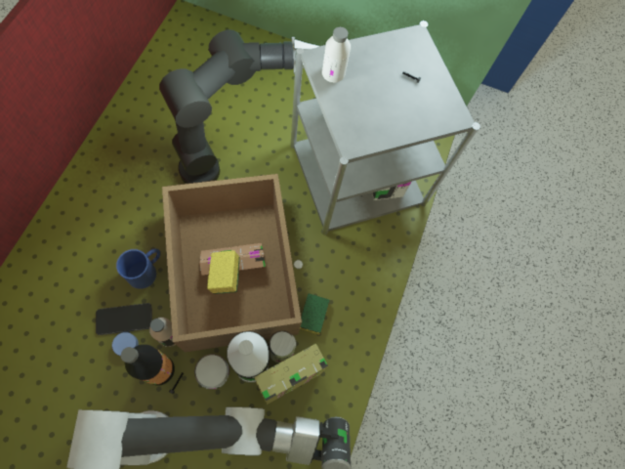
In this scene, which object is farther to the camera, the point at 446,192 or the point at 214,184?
the point at 446,192

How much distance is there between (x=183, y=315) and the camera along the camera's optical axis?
4.151ft

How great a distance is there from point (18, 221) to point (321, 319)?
2.830 ft

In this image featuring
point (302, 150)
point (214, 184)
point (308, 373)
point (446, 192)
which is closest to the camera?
point (308, 373)

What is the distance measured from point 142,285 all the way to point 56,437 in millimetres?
411

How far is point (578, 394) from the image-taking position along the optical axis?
2.256m

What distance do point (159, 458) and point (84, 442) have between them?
34.3 centimetres

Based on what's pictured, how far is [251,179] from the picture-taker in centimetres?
131.0

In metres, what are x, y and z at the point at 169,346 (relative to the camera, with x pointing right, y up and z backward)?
(-0.373, -0.291, -1.297)

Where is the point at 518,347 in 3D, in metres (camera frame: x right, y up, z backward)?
(0.955, -0.524, -2.313)

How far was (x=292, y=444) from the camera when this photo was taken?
3.707ft

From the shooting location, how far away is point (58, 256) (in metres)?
1.370

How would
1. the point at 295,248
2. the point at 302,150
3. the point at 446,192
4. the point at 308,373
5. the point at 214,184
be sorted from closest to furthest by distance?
1. the point at 308,373
2. the point at 214,184
3. the point at 295,248
4. the point at 302,150
5. the point at 446,192

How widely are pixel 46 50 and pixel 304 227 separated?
793mm

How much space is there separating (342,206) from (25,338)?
0.918m

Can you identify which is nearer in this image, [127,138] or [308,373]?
[308,373]

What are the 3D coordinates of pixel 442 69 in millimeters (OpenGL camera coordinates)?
(306, 387, -1169)

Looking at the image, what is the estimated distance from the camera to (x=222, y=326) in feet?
4.369

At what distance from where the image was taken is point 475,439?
215.3 cm

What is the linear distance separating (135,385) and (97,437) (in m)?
0.385

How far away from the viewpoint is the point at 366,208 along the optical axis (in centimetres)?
147.3

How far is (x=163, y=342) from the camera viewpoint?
4.052 feet

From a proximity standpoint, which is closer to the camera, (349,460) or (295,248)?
(349,460)
